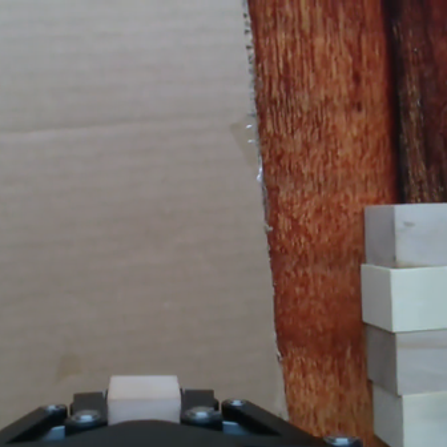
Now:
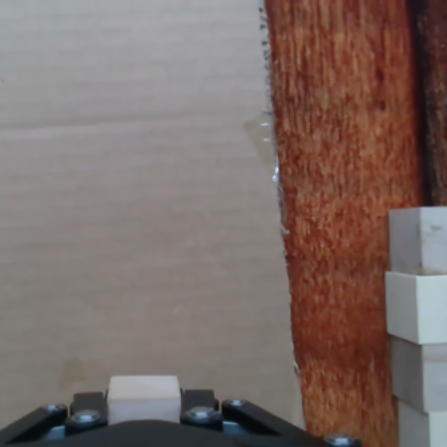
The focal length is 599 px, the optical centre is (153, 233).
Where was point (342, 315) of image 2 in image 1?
[321, 306]
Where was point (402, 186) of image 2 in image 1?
[377, 184]
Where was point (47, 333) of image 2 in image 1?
[43, 328]
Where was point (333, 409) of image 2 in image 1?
[312, 393]
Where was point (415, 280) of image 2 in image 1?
[389, 272]
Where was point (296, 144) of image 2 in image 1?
[278, 144]
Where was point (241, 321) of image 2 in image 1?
[228, 313]
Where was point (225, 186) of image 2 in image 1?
[212, 186]
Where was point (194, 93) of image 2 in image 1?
[182, 97]
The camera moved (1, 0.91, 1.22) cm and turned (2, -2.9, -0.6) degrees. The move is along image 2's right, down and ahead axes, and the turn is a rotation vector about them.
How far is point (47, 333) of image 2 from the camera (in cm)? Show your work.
Match in image 1: (43, 328)
Lens distortion: small
Corrected for the turn = (43, 328) rotated by (-2, 2.9, 0.6) degrees = (72, 348)
Parallax in x = 72 − 47 = 25 px
Pixels from centre = 72 − 153 = -81 px
Depth = (focal length × move right − pixels from centre × move ahead) / parallax = (599 × 1 − (-81) × 1.22) / 25 = (599 − (-98.82)) / 25 = 697.82 / 25 = 27.9 cm
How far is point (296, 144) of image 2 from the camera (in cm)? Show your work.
Match in image 1: (278, 144)
Lens distortion: small
Corrected for the turn = (278, 144) rotated by (-2, 2.9, 0.6) degrees = (310, 166)
Parallax in y = 166 − 144 = 22 px
Pixels from centre = 166 − 233 = -67 px
Depth = (focal length × move down − pixels from centre × move ahead) / parallax = (599 × 0.91 − (-67) × 1.22) / 22 = (545.09 − (-81.74)) / 22 = 626.83 / 22 = 28.5 cm
